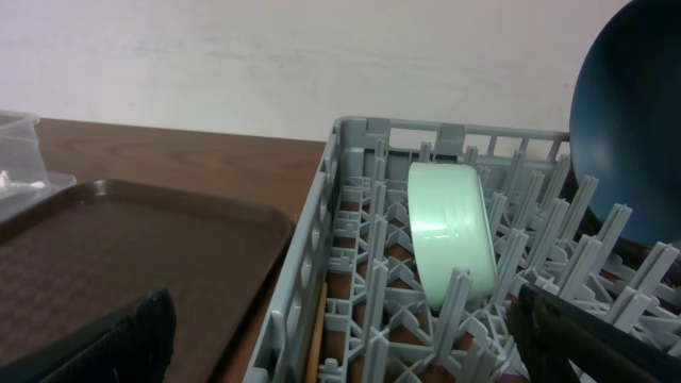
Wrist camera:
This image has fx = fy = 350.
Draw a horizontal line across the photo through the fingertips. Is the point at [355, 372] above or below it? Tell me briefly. In the photo, the point at [355, 372] is below the fingertips.
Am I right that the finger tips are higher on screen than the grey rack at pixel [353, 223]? No.
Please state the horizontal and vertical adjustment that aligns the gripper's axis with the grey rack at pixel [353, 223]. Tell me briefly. You'd move 1.7 cm to the right and 12.5 cm down.
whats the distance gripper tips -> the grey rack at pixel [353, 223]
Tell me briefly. The gap is 29.5 cm.
